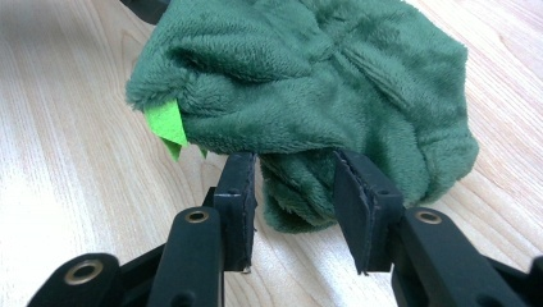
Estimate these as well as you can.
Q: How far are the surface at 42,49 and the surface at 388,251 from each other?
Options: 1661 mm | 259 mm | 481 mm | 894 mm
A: 259 mm
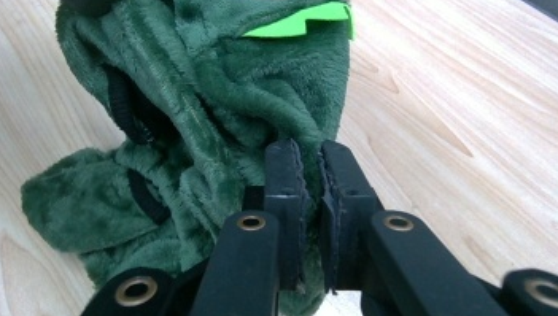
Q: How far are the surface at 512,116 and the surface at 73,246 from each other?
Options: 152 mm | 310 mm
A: 310 mm
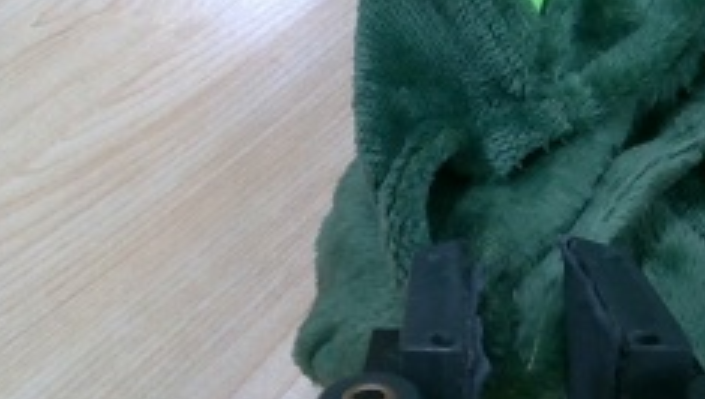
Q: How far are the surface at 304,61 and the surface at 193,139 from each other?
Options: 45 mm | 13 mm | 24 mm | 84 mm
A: 45 mm
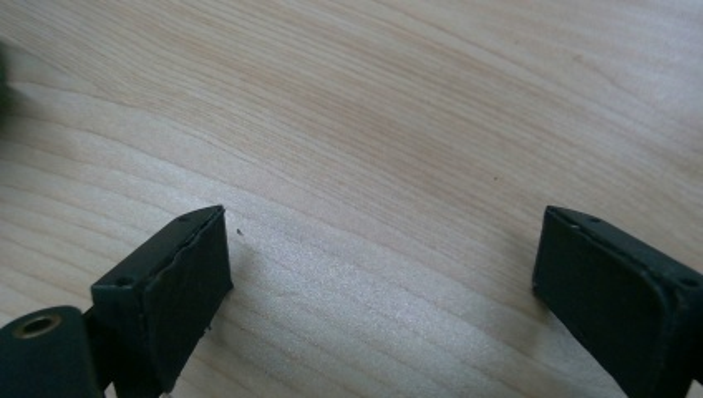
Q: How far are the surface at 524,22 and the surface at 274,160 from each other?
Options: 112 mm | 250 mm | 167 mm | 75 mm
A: 112 mm
